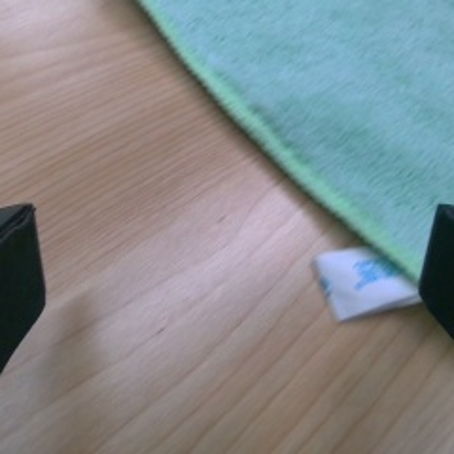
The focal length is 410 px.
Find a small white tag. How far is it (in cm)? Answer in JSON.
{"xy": [366, 284], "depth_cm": 12.4}
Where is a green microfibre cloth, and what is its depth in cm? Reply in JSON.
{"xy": [424, 103], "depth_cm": 16.1}
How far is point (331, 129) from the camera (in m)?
0.153
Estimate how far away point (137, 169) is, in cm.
14.0
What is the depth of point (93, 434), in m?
0.104
